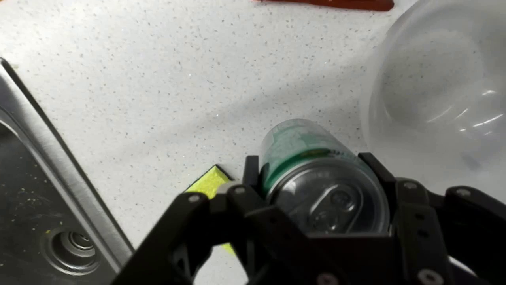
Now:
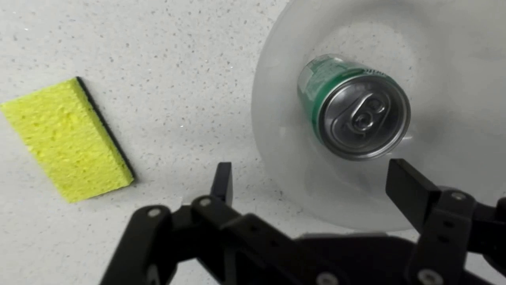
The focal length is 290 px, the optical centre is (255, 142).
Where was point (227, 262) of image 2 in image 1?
on the gripper
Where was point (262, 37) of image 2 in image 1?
[340, 82]
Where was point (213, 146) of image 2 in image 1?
hidden
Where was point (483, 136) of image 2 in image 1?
out of view
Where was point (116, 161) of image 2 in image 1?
hidden
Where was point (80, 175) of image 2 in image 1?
hidden
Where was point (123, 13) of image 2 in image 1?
[234, 109]
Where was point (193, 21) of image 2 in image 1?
[284, 93]
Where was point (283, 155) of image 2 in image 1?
hidden
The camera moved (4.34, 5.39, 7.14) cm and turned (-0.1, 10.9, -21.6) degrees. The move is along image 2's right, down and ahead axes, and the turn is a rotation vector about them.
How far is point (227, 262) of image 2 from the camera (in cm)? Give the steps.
In image 1: it moves with the camera, so can't triangulate
Depth by eye ≈ 10.0 cm
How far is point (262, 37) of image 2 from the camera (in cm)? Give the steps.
In image 1: (340, 82)
Lens distortion: small
With the camera's turn undone = (340, 82) rotated by (0.1, -10.9, 21.6) degrees = (299, 108)
Parallax in y = 108 - 37 = 71 px
Pixels from centre = 108 - 142 = -34 px
Depth = (focal length · move down - pixels from centre · move ahead) / parallax = (290 · 5.39 - (-34) · 7.14) / 71 = (1563.1 - (-242.76)) / 71 = 1805.86 / 71 = 25.4 cm
